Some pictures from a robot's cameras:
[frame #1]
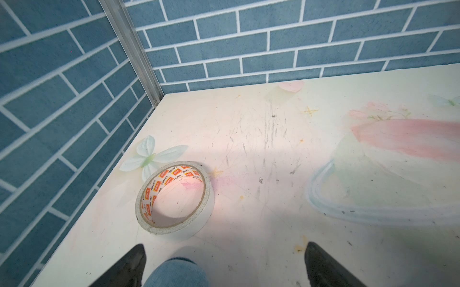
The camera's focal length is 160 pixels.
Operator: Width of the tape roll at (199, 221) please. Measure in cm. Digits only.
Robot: 9.7
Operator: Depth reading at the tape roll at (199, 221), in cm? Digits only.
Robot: 17.6
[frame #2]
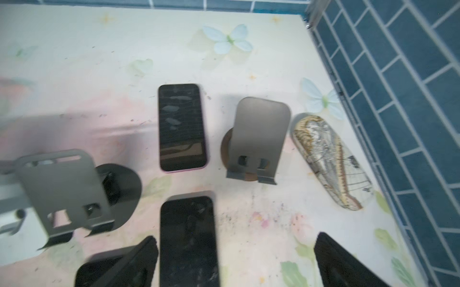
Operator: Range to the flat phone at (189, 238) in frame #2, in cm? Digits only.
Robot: 21.2
